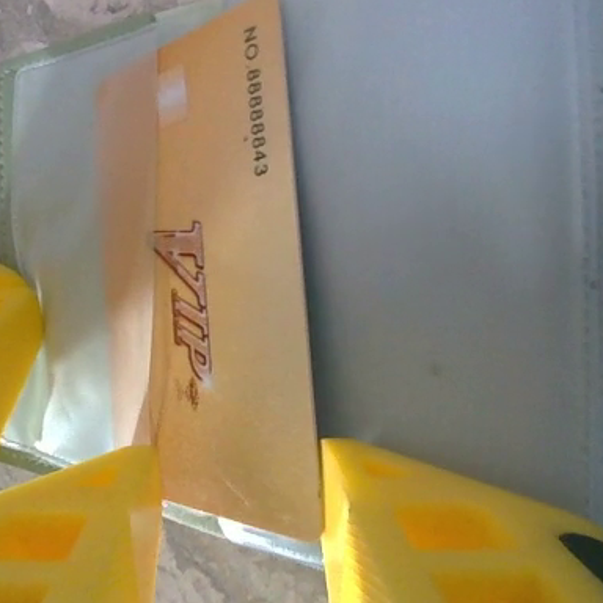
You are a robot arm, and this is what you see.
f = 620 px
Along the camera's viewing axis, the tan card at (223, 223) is 10.7 cm out.
